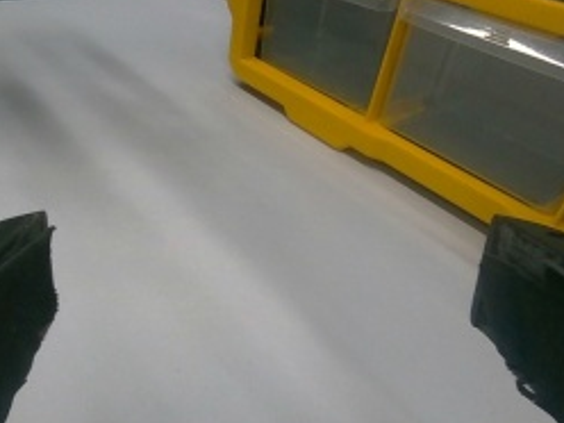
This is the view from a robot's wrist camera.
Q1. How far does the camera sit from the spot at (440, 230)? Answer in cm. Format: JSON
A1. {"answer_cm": 29.1}

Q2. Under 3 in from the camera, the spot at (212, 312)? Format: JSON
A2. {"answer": false}

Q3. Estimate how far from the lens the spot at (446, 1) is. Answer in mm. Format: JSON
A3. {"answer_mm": 269}

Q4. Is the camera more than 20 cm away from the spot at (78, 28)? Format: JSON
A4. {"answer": true}

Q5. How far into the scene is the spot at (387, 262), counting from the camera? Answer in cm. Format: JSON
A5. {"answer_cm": 26.0}

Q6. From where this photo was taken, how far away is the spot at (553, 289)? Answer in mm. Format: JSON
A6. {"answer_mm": 79}

